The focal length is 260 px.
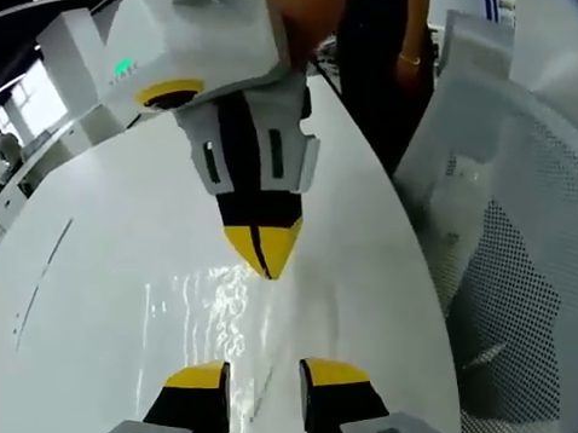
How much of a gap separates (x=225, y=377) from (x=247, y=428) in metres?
0.107

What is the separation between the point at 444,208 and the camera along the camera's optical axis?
0.237 metres

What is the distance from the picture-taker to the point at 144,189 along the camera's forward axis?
39.1cm

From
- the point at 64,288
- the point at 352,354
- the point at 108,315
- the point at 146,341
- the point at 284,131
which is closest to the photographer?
the point at 284,131

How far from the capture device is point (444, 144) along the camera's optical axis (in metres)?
0.230

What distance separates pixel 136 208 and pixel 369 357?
37.6 cm

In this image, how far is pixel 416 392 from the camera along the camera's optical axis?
13.8cm

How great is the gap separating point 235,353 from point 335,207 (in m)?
0.180

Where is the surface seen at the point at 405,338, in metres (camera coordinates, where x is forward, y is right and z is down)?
(0.169, 0.094, 0.091)

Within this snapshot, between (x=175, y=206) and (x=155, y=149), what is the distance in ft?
0.843

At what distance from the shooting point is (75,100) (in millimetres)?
2793

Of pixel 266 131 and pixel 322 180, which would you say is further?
pixel 322 180

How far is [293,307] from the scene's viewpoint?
206mm

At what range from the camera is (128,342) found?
0.648ft

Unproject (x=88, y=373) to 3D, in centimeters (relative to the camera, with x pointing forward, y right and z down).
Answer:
(17.2, -21.1, 16.3)

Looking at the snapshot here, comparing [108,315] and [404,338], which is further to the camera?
[108,315]

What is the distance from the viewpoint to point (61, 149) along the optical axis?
196.0 cm

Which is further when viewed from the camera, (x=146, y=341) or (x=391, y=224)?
(x=391, y=224)

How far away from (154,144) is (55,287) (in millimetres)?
386

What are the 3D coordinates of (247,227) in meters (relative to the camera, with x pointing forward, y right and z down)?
(0.164, -0.027, 0.007)

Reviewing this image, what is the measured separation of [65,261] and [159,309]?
0.257m

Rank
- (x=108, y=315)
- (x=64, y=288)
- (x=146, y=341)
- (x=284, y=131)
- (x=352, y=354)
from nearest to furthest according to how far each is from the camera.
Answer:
(x=284, y=131) → (x=352, y=354) → (x=146, y=341) → (x=108, y=315) → (x=64, y=288)

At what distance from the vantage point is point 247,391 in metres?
0.159
